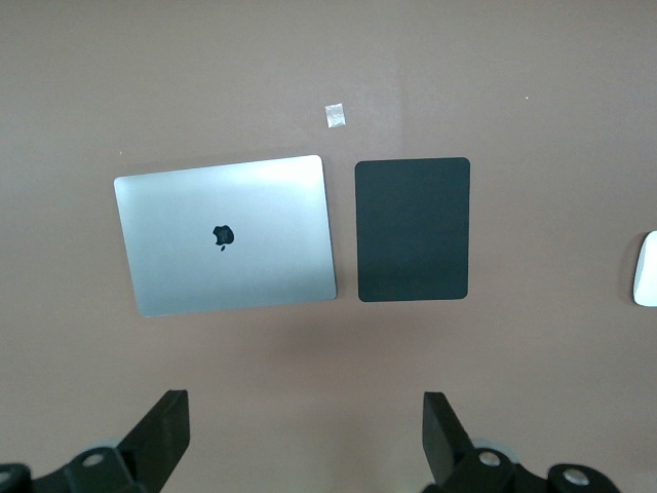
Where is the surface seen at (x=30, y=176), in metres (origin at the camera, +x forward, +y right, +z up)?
(0.585, -0.447, 0.111)

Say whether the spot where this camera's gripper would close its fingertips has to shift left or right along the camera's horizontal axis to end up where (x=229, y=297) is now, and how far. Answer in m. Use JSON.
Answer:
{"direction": "left", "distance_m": 0.144}

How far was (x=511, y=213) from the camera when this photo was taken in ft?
1.876

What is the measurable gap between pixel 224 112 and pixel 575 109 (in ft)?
1.601

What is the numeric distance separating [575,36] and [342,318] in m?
0.505

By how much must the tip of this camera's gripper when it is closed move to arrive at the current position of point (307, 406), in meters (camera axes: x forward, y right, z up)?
(0.472, -0.029, -0.186)

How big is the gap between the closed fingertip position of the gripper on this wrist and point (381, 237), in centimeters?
43.5

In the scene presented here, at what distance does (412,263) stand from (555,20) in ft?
1.237

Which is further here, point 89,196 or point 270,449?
point 270,449

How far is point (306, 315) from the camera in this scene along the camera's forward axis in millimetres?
609

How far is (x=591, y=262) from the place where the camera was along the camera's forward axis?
0.581 meters

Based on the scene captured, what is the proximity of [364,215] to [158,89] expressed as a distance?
342 mm

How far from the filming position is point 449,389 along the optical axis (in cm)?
62.3

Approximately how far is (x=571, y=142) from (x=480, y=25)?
0.204 metres

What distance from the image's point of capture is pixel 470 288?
0.593m

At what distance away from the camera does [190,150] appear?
57.1cm

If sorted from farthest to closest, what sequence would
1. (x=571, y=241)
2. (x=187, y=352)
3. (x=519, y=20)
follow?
(x=187, y=352), (x=571, y=241), (x=519, y=20)

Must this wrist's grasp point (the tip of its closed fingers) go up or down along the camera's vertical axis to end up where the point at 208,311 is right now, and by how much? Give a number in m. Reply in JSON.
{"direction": "down", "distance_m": 0.030}

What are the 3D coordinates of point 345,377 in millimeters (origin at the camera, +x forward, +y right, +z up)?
(625, 22, -199)

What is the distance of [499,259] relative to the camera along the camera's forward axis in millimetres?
584

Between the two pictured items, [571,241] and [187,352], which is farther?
[187,352]

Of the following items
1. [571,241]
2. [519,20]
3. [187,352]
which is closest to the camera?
[519,20]

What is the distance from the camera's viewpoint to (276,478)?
66.2cm

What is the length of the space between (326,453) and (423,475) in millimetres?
164

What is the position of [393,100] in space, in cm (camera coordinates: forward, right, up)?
(54.9, 8.6, 20.9)

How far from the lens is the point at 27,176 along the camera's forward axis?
0.585 m

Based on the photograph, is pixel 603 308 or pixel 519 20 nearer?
pixel 519 20
